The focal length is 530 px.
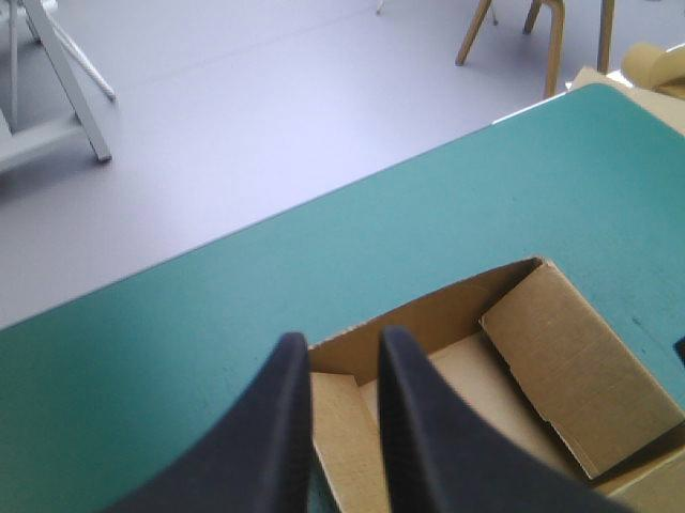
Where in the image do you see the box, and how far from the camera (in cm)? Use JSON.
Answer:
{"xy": [535, 343], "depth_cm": 52.9}

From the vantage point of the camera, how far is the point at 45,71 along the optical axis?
7.399 feet

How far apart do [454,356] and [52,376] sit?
0.447 meters

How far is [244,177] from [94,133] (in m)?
0.510

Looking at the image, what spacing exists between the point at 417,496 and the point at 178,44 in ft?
8.167

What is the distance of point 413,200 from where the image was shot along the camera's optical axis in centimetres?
74.8

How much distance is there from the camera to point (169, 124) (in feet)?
6.446

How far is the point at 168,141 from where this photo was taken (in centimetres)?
190.4

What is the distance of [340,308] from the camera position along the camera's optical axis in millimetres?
638

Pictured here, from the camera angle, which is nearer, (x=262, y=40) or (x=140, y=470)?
(x=140, y=470)

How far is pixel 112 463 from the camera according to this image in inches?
21.02

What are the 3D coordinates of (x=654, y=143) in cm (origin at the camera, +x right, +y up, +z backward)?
(47.8, 13.2, -80.9)

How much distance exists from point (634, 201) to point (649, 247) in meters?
0.080

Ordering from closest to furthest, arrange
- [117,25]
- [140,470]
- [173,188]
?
[140,470] < [173,188] < [117,25]

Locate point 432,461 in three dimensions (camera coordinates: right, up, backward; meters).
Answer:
(0.012, -0.030, -0.069)

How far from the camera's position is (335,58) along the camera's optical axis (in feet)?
7.214

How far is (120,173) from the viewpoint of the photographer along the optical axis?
1810 mm

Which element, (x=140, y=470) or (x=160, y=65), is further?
(x=160, y=65)
